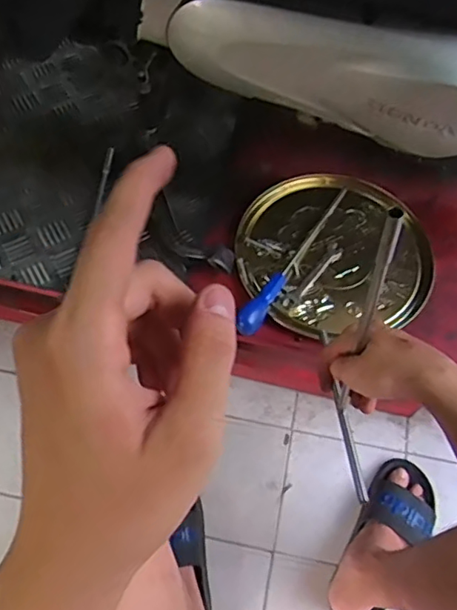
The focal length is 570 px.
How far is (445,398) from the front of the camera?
17.25 inches

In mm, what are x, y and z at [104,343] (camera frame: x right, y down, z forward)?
(-40, 13, 187)

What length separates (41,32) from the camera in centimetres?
54.3

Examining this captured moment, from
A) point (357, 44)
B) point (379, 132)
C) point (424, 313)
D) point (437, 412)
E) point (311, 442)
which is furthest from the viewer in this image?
point (311, 442)

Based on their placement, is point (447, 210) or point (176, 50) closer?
point (176, 50)

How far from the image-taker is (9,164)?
828mm

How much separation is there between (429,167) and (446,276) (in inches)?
5.95

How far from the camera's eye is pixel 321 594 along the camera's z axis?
2.837 ft

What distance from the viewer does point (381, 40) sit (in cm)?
50.9

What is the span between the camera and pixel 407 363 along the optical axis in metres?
0.455

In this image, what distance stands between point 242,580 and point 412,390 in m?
0.546

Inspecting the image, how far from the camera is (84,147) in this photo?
0.848 metres

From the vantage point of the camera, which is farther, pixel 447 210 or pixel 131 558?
pixel 447 210

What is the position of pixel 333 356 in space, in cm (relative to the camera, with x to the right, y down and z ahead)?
(10.1, 5.0, 54.8)

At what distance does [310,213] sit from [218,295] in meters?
0.601

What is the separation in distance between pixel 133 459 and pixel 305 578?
2.612 feet

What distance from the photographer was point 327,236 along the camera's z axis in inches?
30.89

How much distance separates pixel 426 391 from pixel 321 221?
1.280 ft

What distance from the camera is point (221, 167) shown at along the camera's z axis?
2.776 feet

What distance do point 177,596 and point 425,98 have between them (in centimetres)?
47.5

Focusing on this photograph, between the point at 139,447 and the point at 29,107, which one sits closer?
the point at 139,447

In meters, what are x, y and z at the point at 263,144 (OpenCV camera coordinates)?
(0.052, -0.240, 0.861)

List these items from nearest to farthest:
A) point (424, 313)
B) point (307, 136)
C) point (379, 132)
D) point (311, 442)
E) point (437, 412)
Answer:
1. point (437, 412)
2. point (379, 132)
3. point (424, 313)
4. point (307, 136)
5. point (311, 442)
